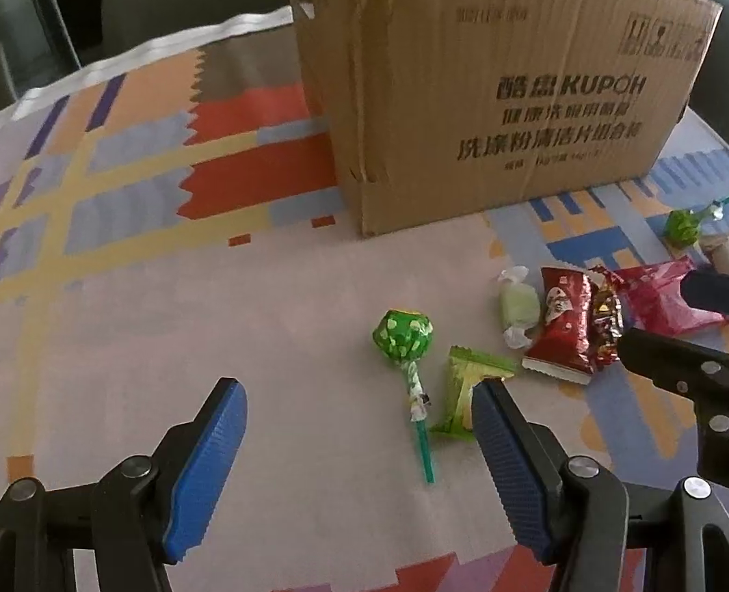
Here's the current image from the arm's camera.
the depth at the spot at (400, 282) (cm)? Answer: 21.3 cm or so.
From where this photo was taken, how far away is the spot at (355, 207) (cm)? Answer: It's 21.2 cm away.
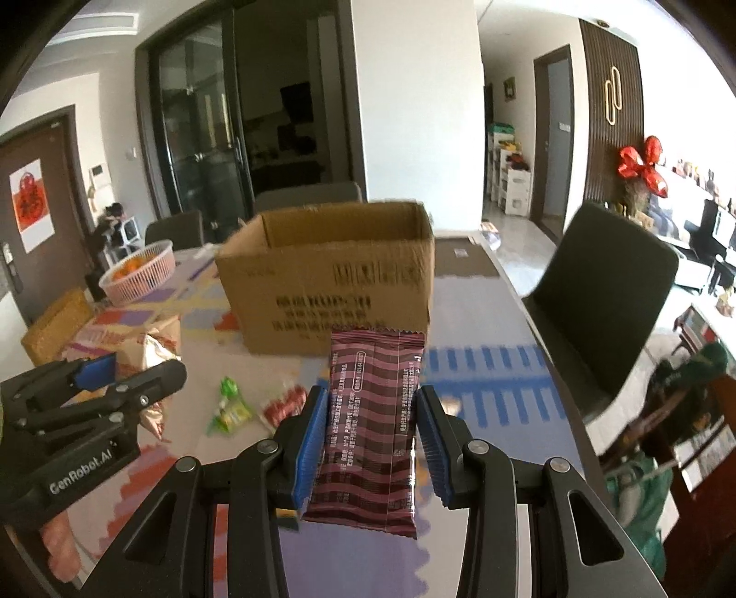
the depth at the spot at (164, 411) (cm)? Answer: 12.3 cm or so.
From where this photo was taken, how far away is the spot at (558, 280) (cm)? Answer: It's 65.4 cm away.
